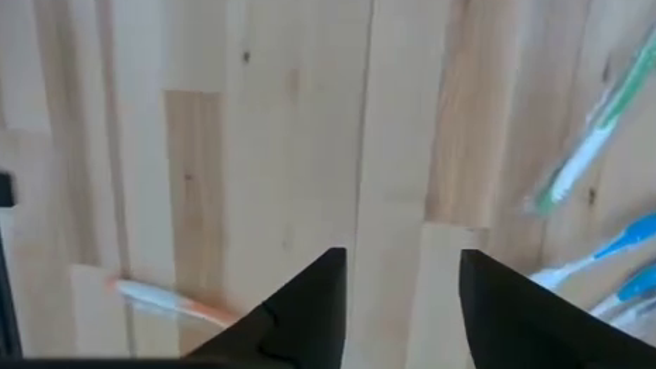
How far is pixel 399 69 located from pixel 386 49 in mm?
14

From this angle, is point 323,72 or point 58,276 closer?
point 323,72

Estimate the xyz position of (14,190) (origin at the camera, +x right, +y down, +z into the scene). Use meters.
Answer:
(-0.230, 0.005, 0.351)

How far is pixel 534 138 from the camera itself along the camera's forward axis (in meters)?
0.269

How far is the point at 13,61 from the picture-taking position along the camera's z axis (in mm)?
321

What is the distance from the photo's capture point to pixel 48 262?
365mm

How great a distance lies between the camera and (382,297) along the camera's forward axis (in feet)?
1.047

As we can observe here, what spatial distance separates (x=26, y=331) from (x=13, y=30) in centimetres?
23.9

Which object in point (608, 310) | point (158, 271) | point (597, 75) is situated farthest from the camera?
point (158, 271)

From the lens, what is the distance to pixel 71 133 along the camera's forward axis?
0.329 m

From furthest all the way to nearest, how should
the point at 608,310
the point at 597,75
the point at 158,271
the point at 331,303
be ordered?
the point at 158,271, the point at 608,310, the point at 597,75, the point at 331,303

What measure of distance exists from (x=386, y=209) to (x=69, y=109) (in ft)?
0.742

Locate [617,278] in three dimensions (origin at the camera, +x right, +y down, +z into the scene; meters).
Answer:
(0.189, 0.061, 0.282)

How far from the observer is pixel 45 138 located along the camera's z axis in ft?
1.095

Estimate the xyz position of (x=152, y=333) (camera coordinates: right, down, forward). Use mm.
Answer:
(-136, 116, 365)

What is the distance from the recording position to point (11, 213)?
1.173 feet

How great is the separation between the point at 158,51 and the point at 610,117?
281mm

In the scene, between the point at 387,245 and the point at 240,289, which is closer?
the point at 387,245

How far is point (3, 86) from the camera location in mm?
328

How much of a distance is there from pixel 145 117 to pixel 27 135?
93 millimetres

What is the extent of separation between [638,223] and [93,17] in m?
0.369

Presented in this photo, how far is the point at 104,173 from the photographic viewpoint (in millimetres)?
333

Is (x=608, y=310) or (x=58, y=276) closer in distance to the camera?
(x=608, y=310)
